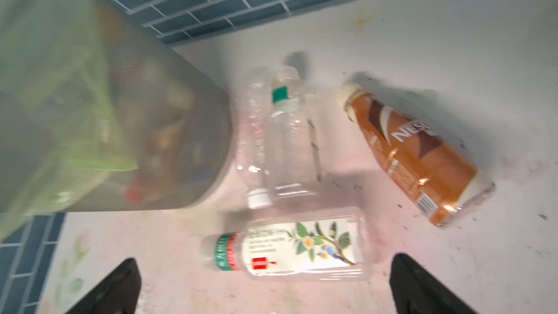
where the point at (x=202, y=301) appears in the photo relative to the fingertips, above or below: Below
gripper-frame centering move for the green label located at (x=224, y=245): Left: 43 millimeters, then down: 174 millimeters
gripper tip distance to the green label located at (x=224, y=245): 235 millimeters
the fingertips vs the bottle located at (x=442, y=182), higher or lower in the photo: Lower
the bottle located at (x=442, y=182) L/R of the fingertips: Right
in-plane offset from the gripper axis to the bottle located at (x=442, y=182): Right: 150 millimeters, then down: 47 millimeters
